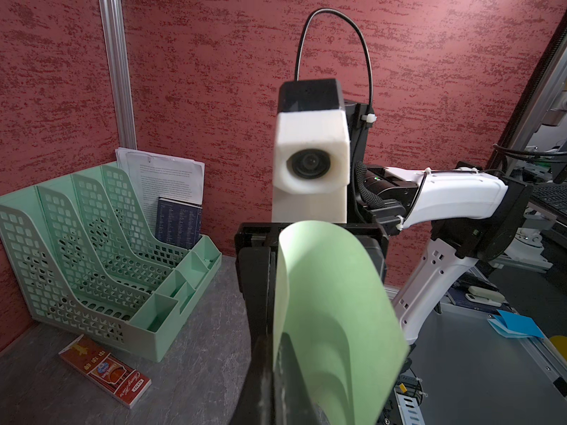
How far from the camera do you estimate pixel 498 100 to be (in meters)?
0.586

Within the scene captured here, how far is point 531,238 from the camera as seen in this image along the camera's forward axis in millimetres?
1092

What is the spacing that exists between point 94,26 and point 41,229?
1.509 feet

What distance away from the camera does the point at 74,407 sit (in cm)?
40.5

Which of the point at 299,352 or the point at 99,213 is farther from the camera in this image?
the point at 99,213

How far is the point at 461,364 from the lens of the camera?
620 millimetres

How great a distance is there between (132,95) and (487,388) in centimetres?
115.1

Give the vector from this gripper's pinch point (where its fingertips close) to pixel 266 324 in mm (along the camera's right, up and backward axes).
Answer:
(-5, -4, -28)

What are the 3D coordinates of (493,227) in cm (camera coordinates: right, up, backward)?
(29.8, -2.0, -35.2)

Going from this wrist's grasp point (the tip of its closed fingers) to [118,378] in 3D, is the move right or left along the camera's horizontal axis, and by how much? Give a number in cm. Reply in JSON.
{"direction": "left", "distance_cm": 31.0}

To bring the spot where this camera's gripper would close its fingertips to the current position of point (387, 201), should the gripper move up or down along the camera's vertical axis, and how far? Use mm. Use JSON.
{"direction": "up", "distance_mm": 60}

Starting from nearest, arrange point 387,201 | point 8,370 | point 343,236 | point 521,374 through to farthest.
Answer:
point 343,236 → point 387,201 → point 8,370 → point 521,374

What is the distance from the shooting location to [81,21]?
0.512m

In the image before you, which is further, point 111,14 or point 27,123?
point 111,14

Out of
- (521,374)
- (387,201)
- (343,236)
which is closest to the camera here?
(343,236)

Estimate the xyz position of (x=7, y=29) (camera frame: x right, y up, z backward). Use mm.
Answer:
(-478, 296, -389)

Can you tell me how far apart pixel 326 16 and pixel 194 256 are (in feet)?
2.154

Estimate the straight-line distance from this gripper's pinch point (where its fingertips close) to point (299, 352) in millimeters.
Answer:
14

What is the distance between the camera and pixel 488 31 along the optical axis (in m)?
0.536

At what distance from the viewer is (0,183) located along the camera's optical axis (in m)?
0.418

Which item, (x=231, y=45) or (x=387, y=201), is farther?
(x=231, y=45)

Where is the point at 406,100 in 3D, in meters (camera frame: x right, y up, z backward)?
(0.303, 0.260, -0.602)

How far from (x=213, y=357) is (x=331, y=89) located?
574mm

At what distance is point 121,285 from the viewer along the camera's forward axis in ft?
1.761

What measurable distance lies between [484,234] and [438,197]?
0.142m

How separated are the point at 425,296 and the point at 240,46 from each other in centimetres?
65.6

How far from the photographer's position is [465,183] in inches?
12.11
